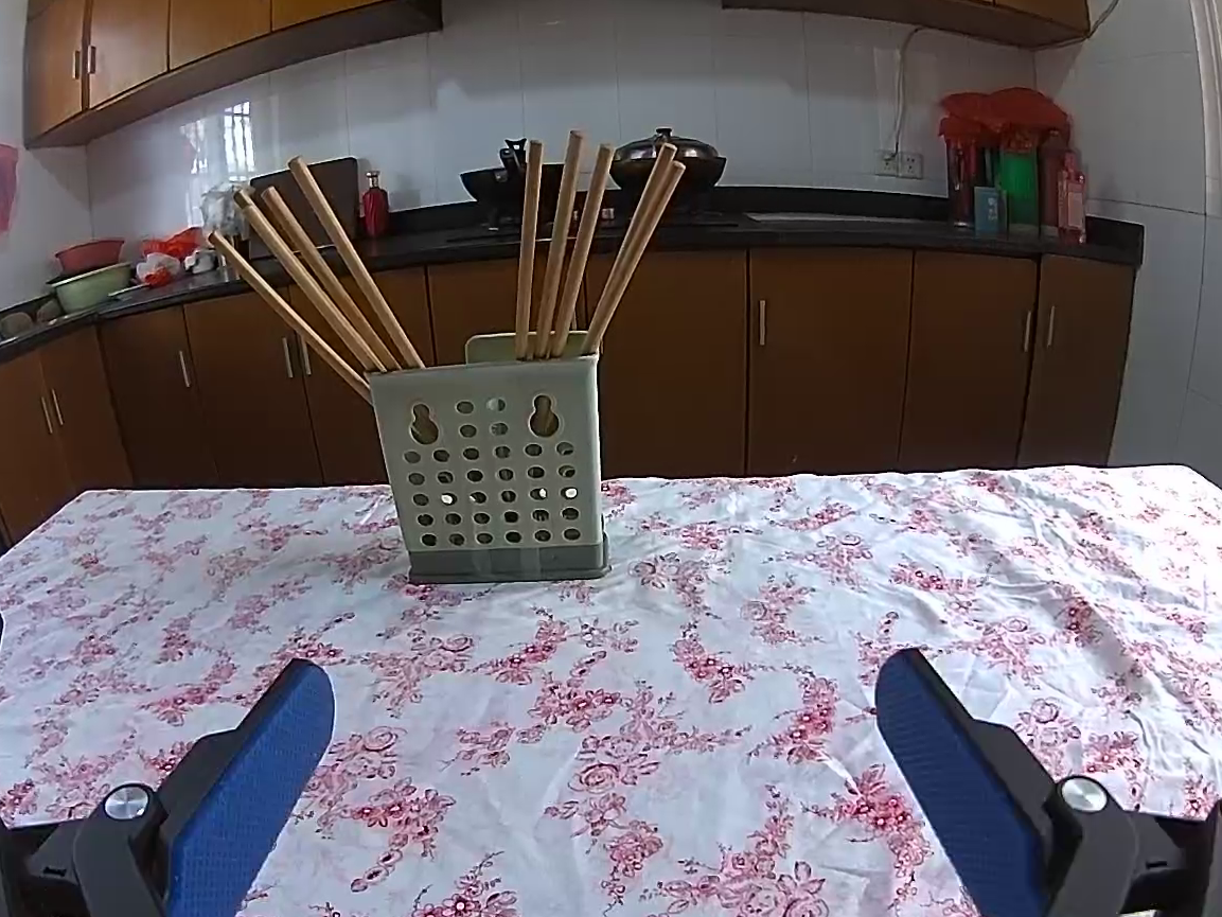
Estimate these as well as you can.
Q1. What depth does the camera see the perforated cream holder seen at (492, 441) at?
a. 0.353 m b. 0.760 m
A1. a

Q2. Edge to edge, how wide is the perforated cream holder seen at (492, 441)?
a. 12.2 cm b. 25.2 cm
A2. a

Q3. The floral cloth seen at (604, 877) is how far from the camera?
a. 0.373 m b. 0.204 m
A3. b

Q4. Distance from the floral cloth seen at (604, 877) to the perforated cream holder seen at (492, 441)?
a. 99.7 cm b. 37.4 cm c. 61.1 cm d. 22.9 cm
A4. d

